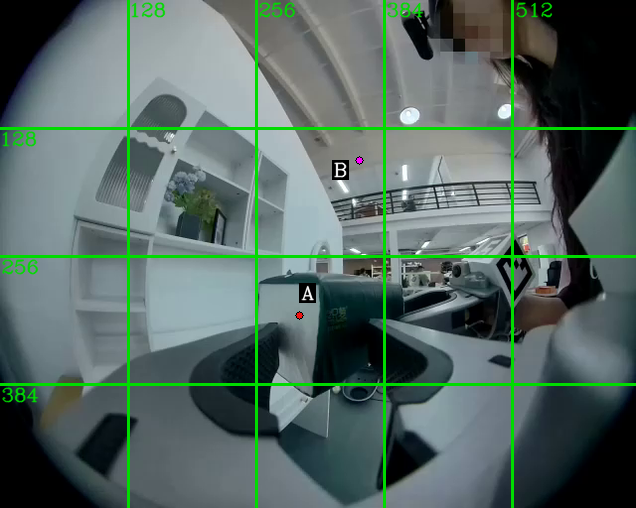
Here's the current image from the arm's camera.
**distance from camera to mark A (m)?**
0.08 metres.

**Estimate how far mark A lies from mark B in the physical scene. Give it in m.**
5.89 metres.

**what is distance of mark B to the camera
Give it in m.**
4.76 metres.

